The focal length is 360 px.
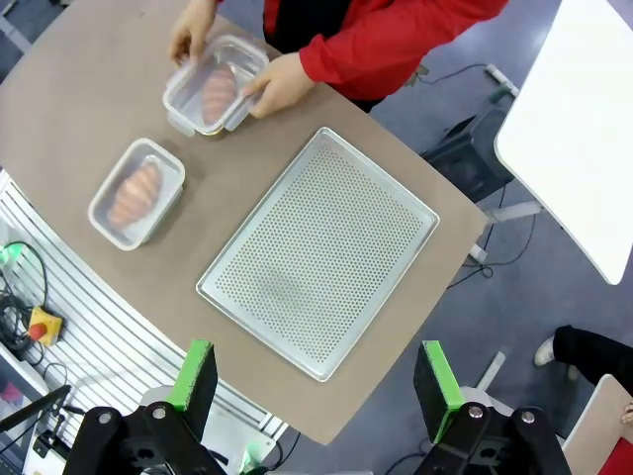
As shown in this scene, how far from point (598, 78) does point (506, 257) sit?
41.48 inches

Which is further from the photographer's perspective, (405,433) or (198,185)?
(405,433)

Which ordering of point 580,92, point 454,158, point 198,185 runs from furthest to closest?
point 454,158 → point 580,92 → point 198,185

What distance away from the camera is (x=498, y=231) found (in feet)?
5.524

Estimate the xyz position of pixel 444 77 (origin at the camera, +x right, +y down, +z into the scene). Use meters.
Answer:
(0.694, -0.910, 1.730)

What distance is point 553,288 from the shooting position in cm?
170.4

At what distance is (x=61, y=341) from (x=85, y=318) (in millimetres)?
108

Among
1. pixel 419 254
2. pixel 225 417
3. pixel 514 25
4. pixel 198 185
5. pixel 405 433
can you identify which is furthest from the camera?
pixel 514 25

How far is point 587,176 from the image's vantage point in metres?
0.786

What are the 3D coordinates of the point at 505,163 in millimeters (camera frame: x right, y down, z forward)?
(447, -191, 756)

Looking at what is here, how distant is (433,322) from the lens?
1614 mm

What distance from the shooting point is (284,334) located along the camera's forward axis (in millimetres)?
663

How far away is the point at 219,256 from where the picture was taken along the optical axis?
0.647 metres

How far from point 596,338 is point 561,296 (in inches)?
17.35

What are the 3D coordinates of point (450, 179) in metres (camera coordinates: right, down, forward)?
(0.611, -0.297, 1.553)

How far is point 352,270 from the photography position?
686 mm

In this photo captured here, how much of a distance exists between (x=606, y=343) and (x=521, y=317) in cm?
51.9

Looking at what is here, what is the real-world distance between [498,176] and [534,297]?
84.4cm

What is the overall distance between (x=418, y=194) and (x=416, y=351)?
112.0cm

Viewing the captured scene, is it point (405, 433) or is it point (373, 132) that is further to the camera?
point (405, 433)

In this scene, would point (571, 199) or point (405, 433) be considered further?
point (405, 433)

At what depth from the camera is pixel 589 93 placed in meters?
0.814

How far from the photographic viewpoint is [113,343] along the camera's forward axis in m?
0.748
